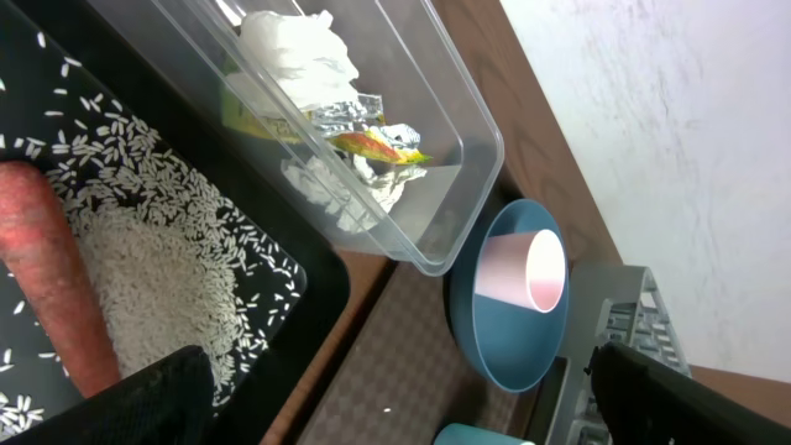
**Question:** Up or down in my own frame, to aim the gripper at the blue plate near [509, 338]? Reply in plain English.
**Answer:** In gripper coordinates, pointing straight at the blue plate near [509, 338] requires the gripper to move down.

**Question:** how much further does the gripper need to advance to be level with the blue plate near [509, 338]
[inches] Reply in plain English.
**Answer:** Depth-wise, along the approach, the blue plate near [509, 338] lies in front of the fingers by 11.5 inches.

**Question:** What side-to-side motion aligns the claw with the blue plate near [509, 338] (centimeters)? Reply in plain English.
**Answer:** The TCP must translate sideways to align with the blue plate near [509, 338], by 13.0 centimeters to the right.

